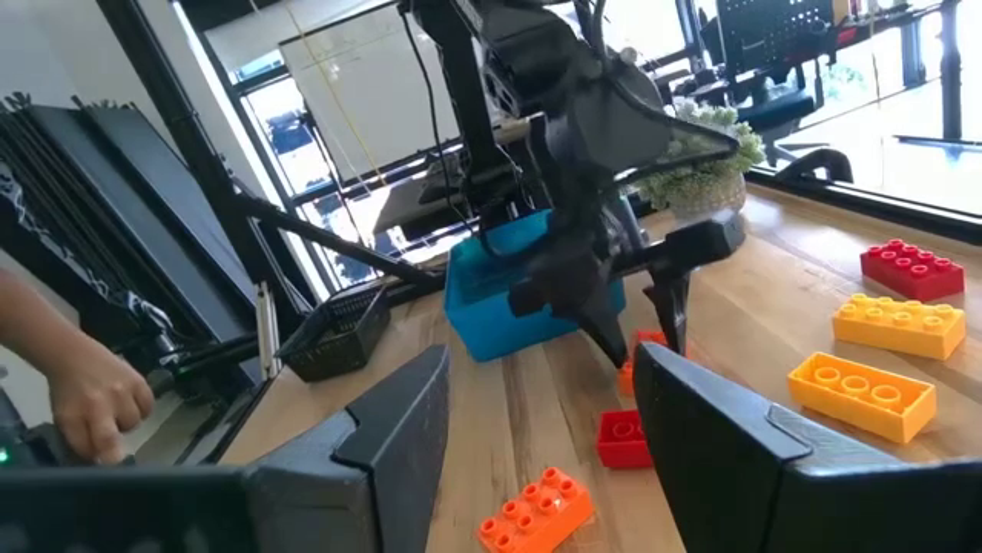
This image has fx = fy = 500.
How far ahead along the tool axis is the orange brick @ x=909, y=327 from the TCP?
(A) 7.5 inches
(B) 12.5 inches
(A)
How far must the fingertips go to be at the orange block @ x=884, y=401?
(A) 10.3 inches
(B) 21.6 inches
(C) 4.9 inches
(A)
Left or right of the claw is the orange brick @ x=909, y=327?
(A) left
(B) right
(B)
